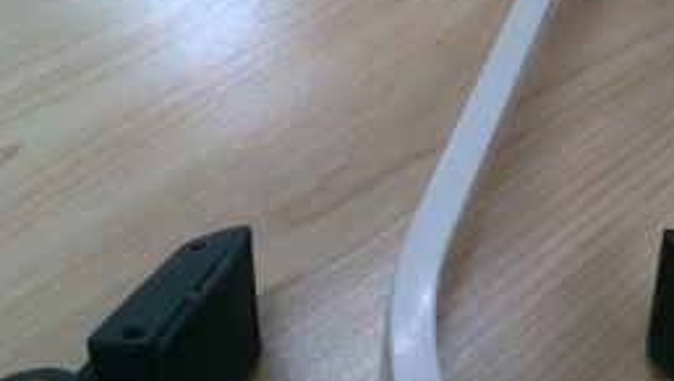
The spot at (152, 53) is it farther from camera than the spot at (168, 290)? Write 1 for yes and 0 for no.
1

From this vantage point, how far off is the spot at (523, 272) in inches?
4.2

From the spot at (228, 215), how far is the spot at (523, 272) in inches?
2.4

